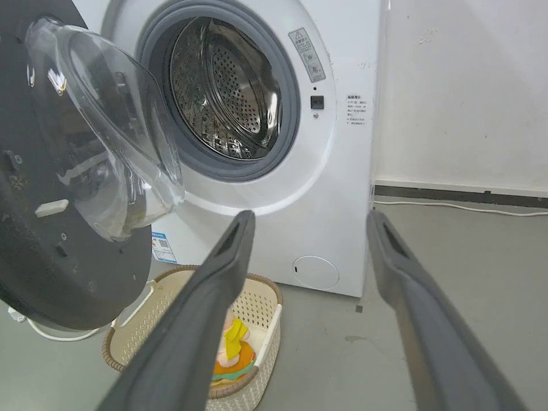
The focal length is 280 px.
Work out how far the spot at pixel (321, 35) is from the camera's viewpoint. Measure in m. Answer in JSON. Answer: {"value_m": 0.398}
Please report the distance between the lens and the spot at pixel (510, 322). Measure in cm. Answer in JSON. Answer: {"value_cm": 57.5}
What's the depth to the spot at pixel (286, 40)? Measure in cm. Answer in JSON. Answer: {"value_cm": 43.7}
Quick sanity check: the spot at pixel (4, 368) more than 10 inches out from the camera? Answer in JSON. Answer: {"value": true}
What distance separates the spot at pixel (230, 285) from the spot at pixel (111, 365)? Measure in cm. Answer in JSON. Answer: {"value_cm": 51.9}
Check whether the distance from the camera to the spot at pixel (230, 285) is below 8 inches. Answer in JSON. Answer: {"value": true}
